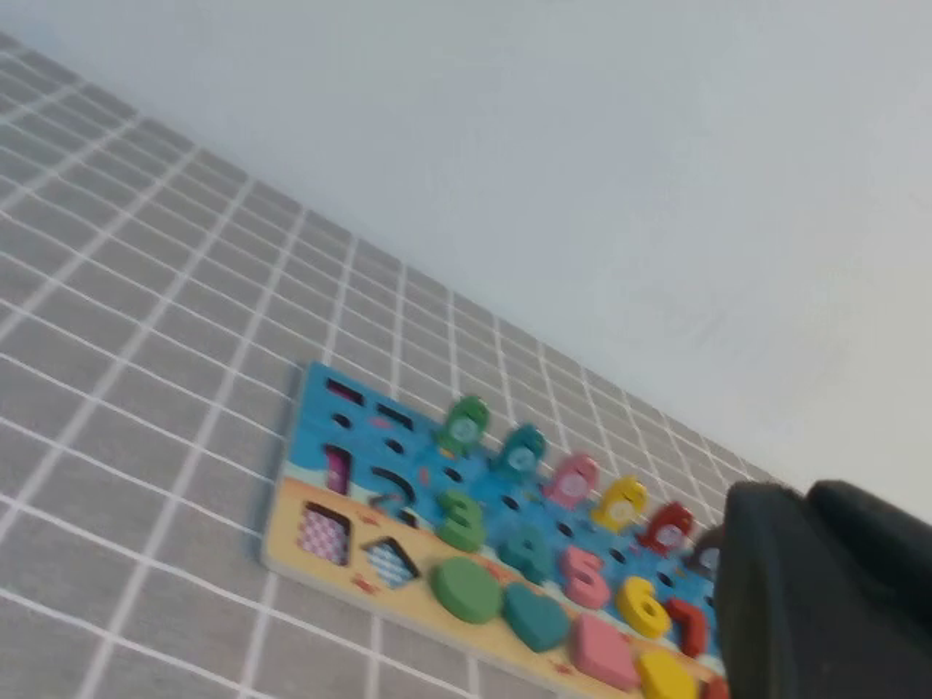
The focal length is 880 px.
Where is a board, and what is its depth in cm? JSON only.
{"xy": [373, 476], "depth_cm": 44.2}
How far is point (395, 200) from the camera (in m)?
0.739
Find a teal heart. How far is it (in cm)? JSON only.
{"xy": [535, 618], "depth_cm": 40.3}
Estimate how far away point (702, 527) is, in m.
0.637
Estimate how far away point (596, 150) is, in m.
0.719
